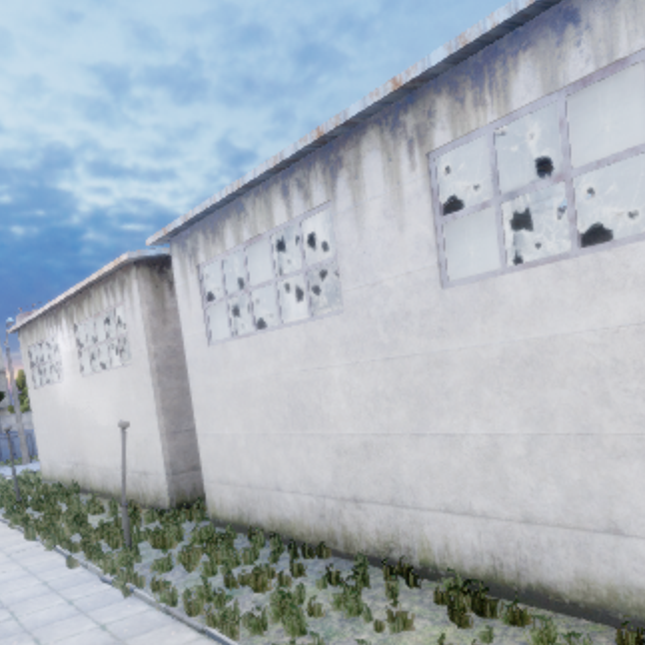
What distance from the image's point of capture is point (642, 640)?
276 inches

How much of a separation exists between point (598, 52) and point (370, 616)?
801cm

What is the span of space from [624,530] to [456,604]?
261 centimetres

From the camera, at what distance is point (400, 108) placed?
1090cm

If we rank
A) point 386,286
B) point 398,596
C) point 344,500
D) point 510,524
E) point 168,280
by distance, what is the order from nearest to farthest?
point 510,524
point 398,596
point 386,286
point 344,500
point 168,280

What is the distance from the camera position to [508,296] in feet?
30.6

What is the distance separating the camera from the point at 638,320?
789 cm

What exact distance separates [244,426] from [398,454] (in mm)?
5313

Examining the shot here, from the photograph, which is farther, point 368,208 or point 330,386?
point 330,386

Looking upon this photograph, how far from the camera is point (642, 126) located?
16.1 meters

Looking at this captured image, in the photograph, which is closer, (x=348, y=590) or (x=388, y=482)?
(x=348, y=590)

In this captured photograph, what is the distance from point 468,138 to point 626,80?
4908 mm

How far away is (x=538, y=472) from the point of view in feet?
29.4

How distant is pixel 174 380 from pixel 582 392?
46.8ft

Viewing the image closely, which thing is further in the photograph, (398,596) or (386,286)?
(386,286)

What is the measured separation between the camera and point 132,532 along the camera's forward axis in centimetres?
1694

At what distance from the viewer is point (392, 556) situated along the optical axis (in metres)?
11.4

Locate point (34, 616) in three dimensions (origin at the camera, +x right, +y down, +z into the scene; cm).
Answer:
(-544, 556, 1118)

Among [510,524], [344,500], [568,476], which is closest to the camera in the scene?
[568,476]

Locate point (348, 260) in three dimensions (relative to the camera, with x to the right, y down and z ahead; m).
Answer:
(0.46, -1.03, 12.05)

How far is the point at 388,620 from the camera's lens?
8689 millimetres

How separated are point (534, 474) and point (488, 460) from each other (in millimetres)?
807

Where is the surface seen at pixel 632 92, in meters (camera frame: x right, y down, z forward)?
(6.16, -4.41, 13.86)
